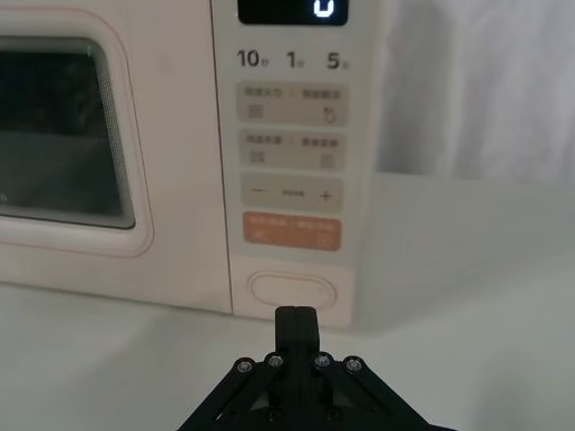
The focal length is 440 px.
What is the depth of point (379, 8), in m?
0.201
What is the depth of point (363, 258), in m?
0.374
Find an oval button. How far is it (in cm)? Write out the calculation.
Position in the image: (275, 289)
Opposite edges: (247, 287), (336, 293)
Span in pixels = √((336 - 247)² + (293 - 287)²) = 89 px
Real span ≈ 5.8 cm
Depth = focal length · real span / span in pixels = 440 · 5.8 / 89 = 28.7 cm
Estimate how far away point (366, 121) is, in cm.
22.4
